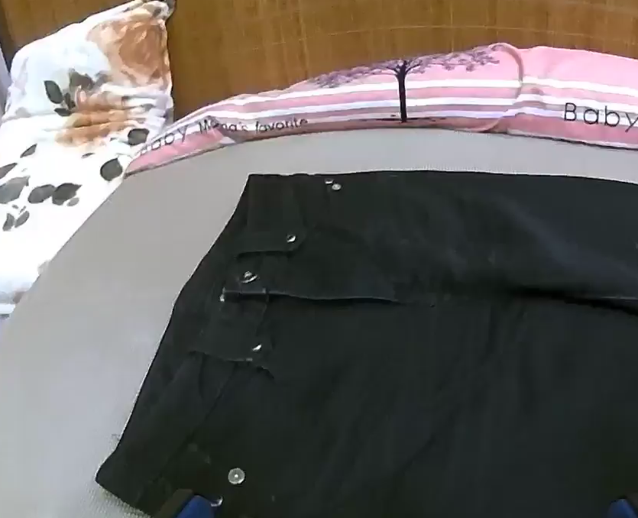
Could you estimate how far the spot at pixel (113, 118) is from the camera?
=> Around 72.9 centimetres
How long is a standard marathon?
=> A standard marathon is about 42.2 kilometres long.
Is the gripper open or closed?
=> Wide open
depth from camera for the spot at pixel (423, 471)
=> Around 21.8 centimetres
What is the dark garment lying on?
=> A light grey surface
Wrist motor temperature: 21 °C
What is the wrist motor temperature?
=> The wrist motor temperature is 21 °C.
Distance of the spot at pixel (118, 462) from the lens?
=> Around 25.3 centimetres
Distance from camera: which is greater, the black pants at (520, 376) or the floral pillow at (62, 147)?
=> The floral pillow
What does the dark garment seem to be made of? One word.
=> Fabric
